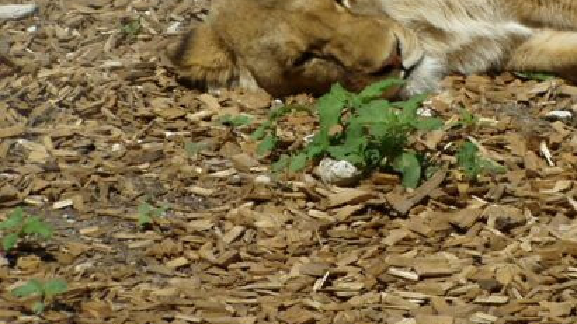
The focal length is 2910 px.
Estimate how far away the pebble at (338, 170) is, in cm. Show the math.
Opposite edges: (315, 169), (361, 175)
Real span ≈ 14.4 cm
Apparent span = √((361 - 315)² + (175 - 169)²) = 46 px
Depth = focal length · real span / apparent span = 2910 · 14.4 / 46 = 911.0 cm
